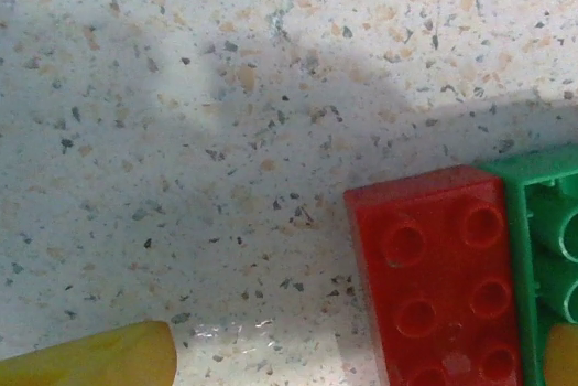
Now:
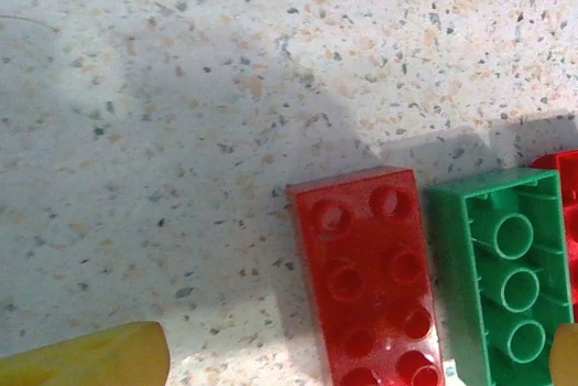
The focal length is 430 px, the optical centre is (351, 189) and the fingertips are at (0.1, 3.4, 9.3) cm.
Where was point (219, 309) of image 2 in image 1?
[221, 335]
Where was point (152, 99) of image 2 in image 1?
[124, 102]
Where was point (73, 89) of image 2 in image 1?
[32, 96]
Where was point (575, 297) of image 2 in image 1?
out of view
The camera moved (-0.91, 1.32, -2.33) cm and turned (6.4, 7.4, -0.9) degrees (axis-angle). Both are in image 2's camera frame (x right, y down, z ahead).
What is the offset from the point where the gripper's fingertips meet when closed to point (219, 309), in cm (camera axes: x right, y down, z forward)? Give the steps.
In image 1: (221, 335)
Lens distortion: small
Without the rotation = (221, 335) rotated by (-6.4, -7.4, 0.9) degrees = (147, 397)
Shift in y = 397 - 309 = 88 px
Pixels from centre = 397 - 189 = 208 px
Depth = (focal length · move down - pixels from centre · move ahead) / shift = (430 · 1.32 - 208 · (-2.33)) / 88 = (567.6 - (-484.64)) / 88 = 1052.24 / 88 = 12.0 cm
Right of the camera = (x - centre x) · depth / focal length = (219 - 351) · 12.0 / 430 = -3.7 cm
Down from the camera = (y - centre y) · depth / focal length = (309 - 189) · 12.0 / 430 = 3.3 cm
Offset = (right, down, depth) - fingertips = (-3.7, 3.3, 12.0) - (0.1, 3.4, 9.3) = (-3.8, -0.1, 2.7) cm
Would the fingertips close on that exact spot? no
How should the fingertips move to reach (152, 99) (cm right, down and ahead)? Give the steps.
In image 1: (124, 102)
Lens distortion: small
Without the rotation = (124, 102) rotated by (-6.4, -7.4, 0.9) degrees = (53, 142)
Shift in x = 53 - 152 = -99 px
Pixels from centre = 53 - 351 = -298 px
Depth = (focal length · move right - pixels from centre · move ahead) / shift = (430 · (-0.91) - (-298) · (-2.33)) / (-99) = (-391.3 - 694.34) / (-99) = -1085.64 / (-99) = 11.0 cm
Right of the camera = (x - centre x) · depth / focal length = (152 - 351) · 11.0 / 430 = -5.1 cm
Down from the camera = (y - centre y) · depth / focal length = (99 - 189) · 11.0 / 430 = -2.3 cm
Offset = (right, down, depth) - fingertips = (-5.1, -2.3, 11.0) - (0.1, 3.4, 9.3) = (-5.2, -5.7, 1.7) cm
Would the fingertips close on that exact spot? no
